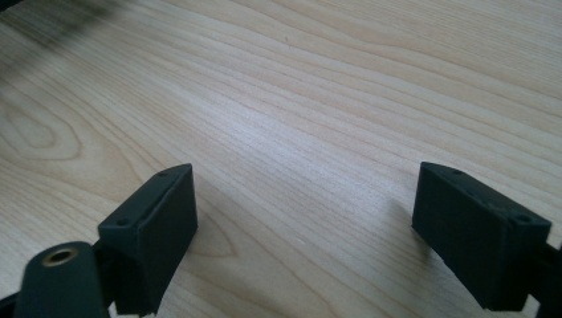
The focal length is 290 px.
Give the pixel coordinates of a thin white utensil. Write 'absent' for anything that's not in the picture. absent
